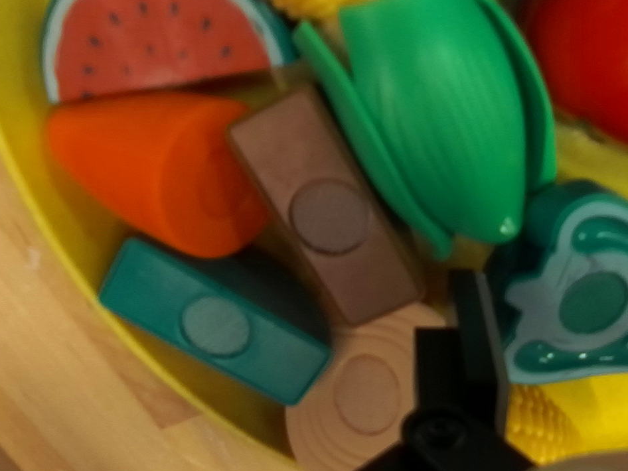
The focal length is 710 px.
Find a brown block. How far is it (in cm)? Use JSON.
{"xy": [325, 211], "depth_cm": 14.4}
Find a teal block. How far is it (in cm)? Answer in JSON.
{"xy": [216, 324], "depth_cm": 15.7}
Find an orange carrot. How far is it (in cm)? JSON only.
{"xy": [155, 172], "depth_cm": 13.8}
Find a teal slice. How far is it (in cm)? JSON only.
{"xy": [593, 297], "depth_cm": 15.7}
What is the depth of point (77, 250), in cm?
15.9
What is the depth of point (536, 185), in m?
0.152
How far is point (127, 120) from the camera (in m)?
0.138
